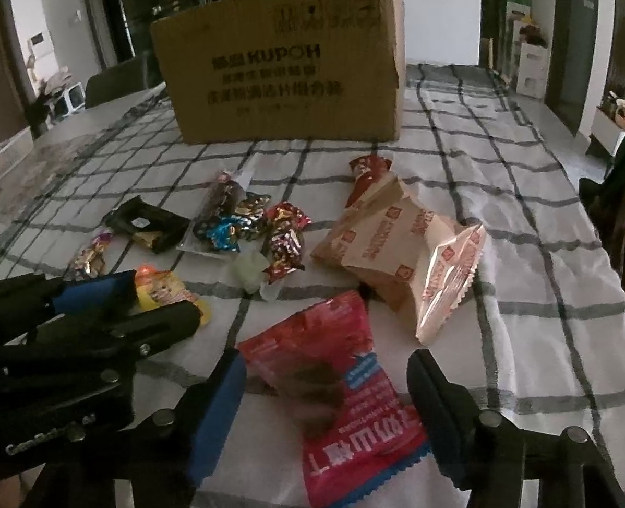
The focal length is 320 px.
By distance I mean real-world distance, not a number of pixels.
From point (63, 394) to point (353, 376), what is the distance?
0.311ft

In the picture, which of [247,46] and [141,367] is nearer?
[141,367]

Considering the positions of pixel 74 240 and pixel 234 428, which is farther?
pixel 74 240

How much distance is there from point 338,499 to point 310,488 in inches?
0.40

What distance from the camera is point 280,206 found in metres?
0.199

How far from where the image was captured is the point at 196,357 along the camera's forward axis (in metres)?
0.141

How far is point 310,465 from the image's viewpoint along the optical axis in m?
0.089

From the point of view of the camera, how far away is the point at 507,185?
0.208m

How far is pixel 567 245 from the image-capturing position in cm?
15.5

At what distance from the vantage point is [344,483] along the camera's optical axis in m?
0.085

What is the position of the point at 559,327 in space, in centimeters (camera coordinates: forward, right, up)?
(12.3, 12.3, -3.5)

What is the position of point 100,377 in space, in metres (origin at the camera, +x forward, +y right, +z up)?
(0.077, -0.065, -0.036)

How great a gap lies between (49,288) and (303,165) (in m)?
0.205

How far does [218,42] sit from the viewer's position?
231 mm

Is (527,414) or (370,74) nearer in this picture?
(527,414)

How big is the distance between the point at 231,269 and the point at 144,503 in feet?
0.471

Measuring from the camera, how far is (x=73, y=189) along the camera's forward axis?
32.3cm

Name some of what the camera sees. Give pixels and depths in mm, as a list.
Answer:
- red packet (343, 403): 100 mm
- box (280, 63): 237 mm
- counter (530, 273): 149 mm
